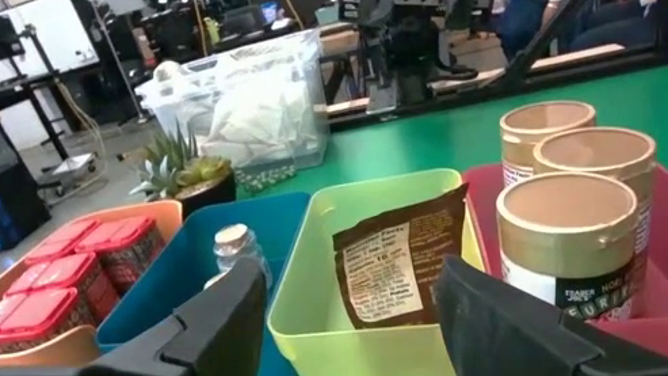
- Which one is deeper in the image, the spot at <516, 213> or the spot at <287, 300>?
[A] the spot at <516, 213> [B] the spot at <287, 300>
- B
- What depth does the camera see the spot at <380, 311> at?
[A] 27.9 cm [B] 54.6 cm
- A
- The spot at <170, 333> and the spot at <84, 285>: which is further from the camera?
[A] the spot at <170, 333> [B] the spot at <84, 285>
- B
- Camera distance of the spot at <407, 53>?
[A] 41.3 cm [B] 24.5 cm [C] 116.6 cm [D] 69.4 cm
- D
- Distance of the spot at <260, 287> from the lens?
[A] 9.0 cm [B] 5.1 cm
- A
